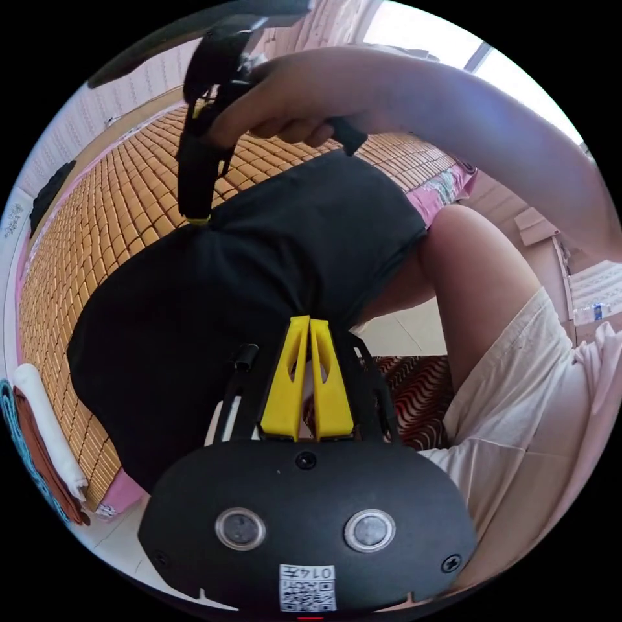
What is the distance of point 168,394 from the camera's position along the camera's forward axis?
0.144 metres

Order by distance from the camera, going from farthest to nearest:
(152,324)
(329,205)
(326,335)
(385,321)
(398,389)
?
(385,321), (398,389), (329,205), (152,324), (326,335)

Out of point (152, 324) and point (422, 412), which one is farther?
point (422, 412)

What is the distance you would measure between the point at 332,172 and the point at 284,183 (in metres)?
0.083

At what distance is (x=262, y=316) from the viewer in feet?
0.581

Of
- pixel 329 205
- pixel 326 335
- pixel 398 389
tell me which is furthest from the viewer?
pixel 398 389

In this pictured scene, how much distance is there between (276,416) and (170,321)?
165mm

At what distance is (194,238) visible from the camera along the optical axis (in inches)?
6.60

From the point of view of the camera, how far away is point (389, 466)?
43 mm

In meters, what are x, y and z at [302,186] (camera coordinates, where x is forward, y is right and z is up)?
(0.211, -0.015, 0.177)

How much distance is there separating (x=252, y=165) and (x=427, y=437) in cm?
50.9

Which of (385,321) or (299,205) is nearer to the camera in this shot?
(299,205)

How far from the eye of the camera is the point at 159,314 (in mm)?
152

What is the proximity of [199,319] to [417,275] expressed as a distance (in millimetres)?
414

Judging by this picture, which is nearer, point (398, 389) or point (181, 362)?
point (181, 362)

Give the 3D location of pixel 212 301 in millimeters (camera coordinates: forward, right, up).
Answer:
(165, -101, 15)

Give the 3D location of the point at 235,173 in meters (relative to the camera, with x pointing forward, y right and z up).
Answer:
(0.216, -0.121, 0.222)

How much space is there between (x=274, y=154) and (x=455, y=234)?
0.345 metres

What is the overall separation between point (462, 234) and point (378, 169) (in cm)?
18.7

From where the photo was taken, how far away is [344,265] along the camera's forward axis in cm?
20.5

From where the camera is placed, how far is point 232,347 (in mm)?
169

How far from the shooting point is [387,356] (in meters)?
0.526

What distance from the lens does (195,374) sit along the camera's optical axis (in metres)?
0.155
